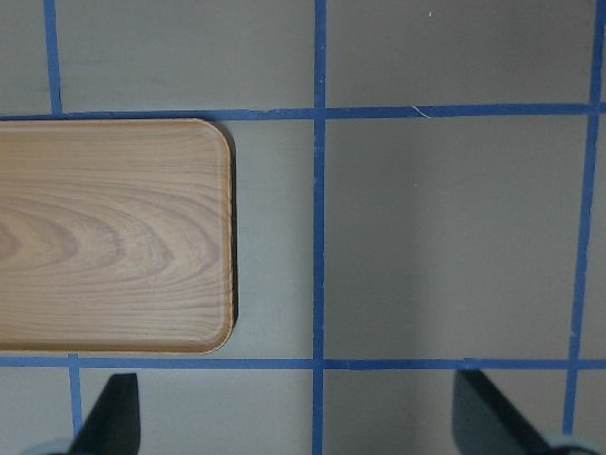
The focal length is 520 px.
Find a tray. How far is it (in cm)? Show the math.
Pixel: (65, 235)
Edges: (67, 120), (69, 350)
Size in pixels = √((69 − 67)² + (350 − 120)²) = 230 px
Real size ≈ 22.4 cm
Distance = focal length × real size ÷ size in pixels = 520 × 22.4 ÷ 230 = 50.6 cm
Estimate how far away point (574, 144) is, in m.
0.463
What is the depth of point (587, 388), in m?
0.494
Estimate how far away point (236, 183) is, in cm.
48.1
